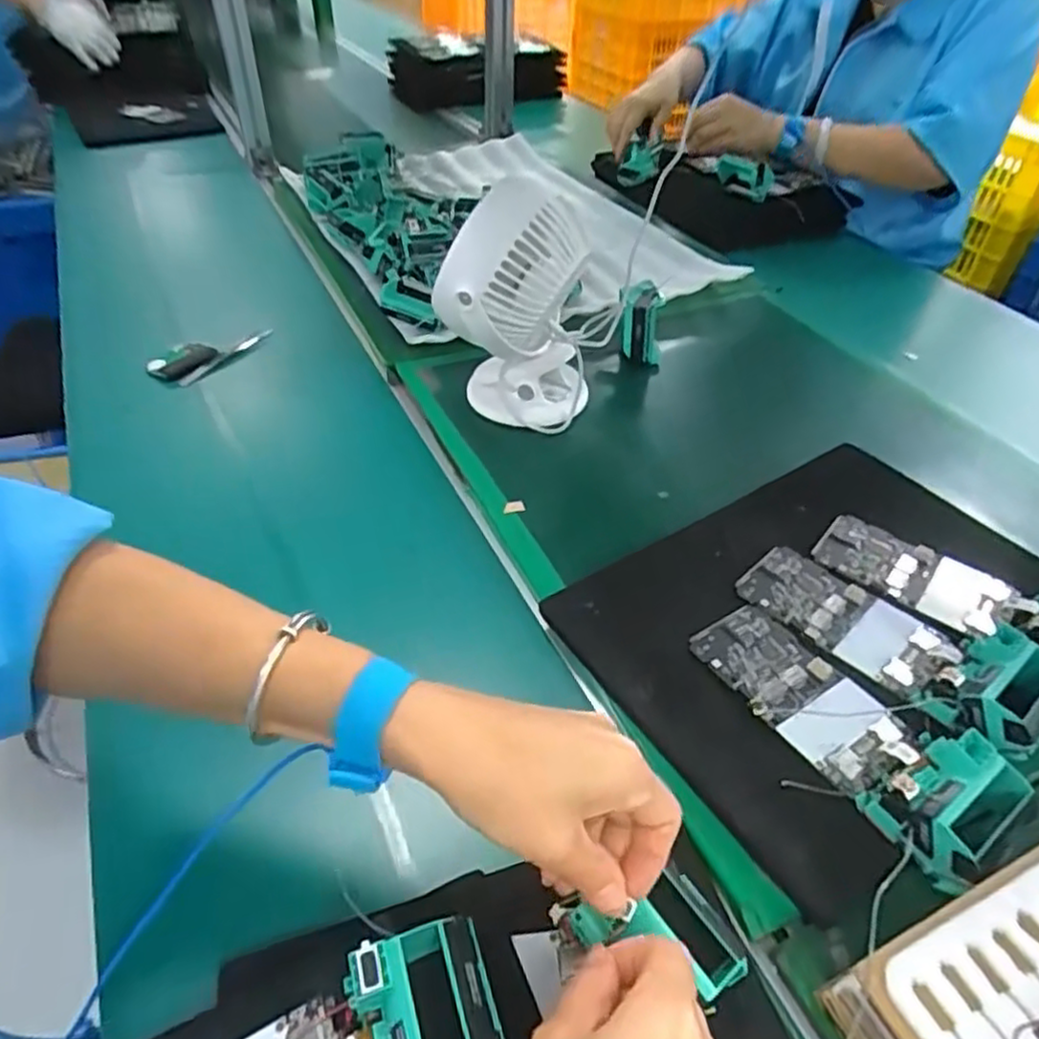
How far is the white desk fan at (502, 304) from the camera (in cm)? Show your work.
Edge pixels: (518, 175), (512, 427)
Physical size ~ 22.3 cm
Size in the image = sqrt((518 - 512)**2 + (427 - 175)**2) = 252 px
Focal length ~ 710 px
Distance = focal length * physical size / size in the image = 710 * 22.3 / 252 = 62.8 cm
